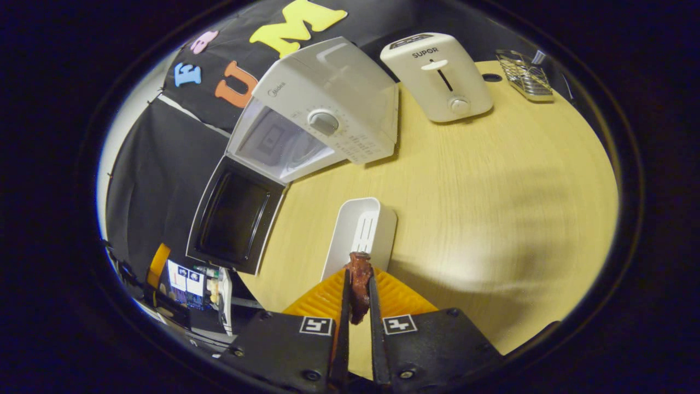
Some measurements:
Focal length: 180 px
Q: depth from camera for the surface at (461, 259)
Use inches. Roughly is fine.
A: 6 inches
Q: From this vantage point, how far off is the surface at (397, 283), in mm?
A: 110 millimetres
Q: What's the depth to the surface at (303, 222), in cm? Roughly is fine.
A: 40 centimetres
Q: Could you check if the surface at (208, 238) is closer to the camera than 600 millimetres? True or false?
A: true
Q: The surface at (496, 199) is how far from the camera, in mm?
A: 153 millimetres
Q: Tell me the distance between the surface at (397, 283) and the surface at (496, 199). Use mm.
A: 158 millimetres
